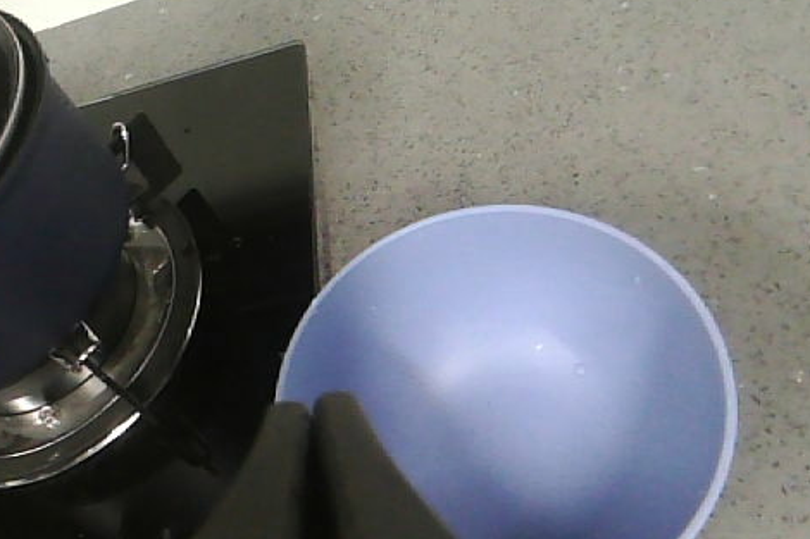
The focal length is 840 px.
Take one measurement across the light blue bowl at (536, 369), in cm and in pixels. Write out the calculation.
Actual size ≈ 14.7 cm
Edge pixels: (373, 248), (706, 521)
Size in pixels = √((706 - 373)² + (521 - 248)²) = 431 px
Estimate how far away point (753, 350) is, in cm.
33.3
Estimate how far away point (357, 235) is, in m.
0.429
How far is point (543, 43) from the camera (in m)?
0.463
